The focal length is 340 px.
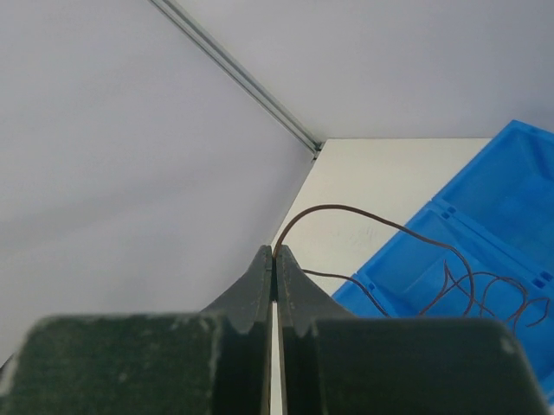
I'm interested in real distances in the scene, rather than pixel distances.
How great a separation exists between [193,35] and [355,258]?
1.898 feet

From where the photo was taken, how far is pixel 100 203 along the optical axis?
686 mm

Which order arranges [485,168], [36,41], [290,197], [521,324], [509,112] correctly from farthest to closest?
[290,197], [36,41], [509,112], [485,168], [521,324]

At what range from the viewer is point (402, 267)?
520mm

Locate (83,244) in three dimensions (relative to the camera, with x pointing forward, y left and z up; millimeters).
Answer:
(681, 395, -66)

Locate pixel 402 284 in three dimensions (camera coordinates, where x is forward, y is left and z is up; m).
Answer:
(0.542, -0.200, -0.118)

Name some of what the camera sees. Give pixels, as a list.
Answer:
- thin dark cable [365,213]

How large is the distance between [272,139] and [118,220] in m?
0.430

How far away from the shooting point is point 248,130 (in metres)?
0.854

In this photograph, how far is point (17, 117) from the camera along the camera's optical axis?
0.587 meters

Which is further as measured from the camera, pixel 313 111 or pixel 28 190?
pixel 313 111

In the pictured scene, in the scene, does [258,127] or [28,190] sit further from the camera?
[258,127]

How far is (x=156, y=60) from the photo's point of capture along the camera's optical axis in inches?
27.58

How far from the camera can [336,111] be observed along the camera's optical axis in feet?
2.505

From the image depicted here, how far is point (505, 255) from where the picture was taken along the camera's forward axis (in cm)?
38.2

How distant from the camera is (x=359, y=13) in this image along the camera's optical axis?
48.6cm

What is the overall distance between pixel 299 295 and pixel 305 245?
2.284ft

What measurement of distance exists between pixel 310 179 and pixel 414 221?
0.429 meters
